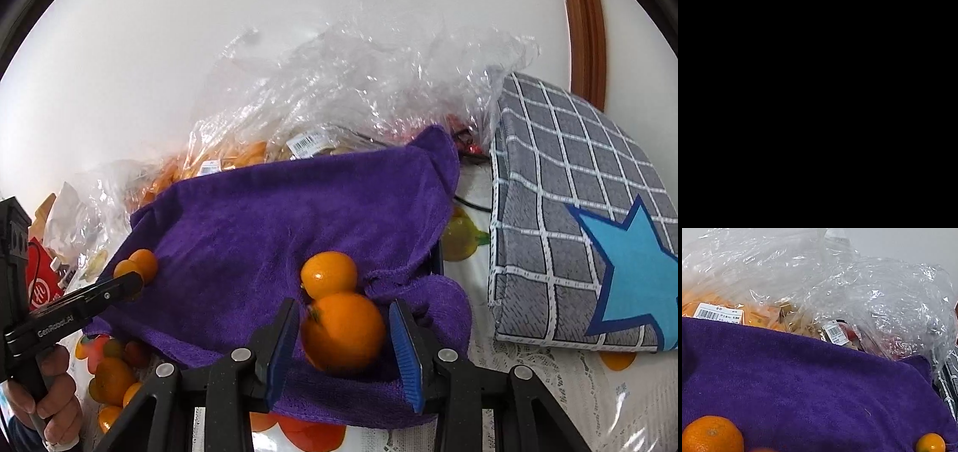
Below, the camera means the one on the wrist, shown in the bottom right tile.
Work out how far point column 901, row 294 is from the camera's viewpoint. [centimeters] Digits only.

36.2

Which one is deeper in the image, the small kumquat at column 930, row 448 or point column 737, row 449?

small kumquat at column 930, row 448

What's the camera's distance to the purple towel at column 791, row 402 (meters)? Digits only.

0.207

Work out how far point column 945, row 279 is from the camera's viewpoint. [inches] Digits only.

12.3

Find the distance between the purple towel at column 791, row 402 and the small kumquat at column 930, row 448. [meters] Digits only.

0.149

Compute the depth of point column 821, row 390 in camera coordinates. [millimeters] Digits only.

245

